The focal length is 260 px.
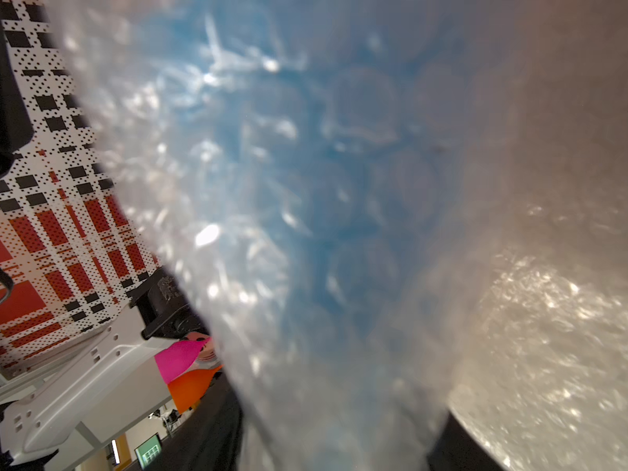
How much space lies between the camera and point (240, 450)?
0.209 feet

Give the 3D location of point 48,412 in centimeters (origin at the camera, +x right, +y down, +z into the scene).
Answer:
(-31.0, 19.2, 31.2)

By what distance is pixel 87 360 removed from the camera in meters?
0.33

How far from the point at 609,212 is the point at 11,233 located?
2.376 feet

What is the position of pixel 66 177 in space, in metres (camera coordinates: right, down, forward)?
(-0.440, -0.096, 0.470)

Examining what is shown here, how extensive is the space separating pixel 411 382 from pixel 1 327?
75.7 centimetres

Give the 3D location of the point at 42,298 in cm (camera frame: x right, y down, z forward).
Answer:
(-53.4, 11.4, 52.2)

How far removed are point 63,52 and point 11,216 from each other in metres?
0.27

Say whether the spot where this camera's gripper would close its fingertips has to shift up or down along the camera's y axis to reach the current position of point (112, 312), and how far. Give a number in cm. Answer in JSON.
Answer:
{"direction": "down", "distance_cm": 11.7}

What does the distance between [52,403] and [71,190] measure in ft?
1.10

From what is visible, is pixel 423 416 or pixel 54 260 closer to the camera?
pixel 423 416

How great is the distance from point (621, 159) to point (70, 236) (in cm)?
71.2

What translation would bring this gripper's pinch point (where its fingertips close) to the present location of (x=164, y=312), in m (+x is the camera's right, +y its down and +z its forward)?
(-0.184, 0.038, 0.228)

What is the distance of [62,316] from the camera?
558 mm

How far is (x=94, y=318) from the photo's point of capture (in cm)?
60.0

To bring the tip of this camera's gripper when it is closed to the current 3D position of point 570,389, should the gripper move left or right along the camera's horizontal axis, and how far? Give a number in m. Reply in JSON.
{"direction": "right", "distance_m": 0.121}

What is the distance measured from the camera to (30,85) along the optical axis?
15.92 inches

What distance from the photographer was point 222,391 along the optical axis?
0.08 metres

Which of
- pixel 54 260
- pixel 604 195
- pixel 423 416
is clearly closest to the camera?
pixel 423 416

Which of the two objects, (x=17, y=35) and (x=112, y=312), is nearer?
(x=17, y=35)

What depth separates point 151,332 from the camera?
31.8 cm

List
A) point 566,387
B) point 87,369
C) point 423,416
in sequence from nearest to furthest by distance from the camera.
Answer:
point 423,416, point 566,387, point 87,369

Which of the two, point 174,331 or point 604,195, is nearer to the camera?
point 604,195

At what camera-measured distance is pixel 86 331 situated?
1.973 feet

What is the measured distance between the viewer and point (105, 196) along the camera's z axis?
0.52m

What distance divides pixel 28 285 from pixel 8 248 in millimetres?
79

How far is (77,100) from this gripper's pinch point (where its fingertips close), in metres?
0.59
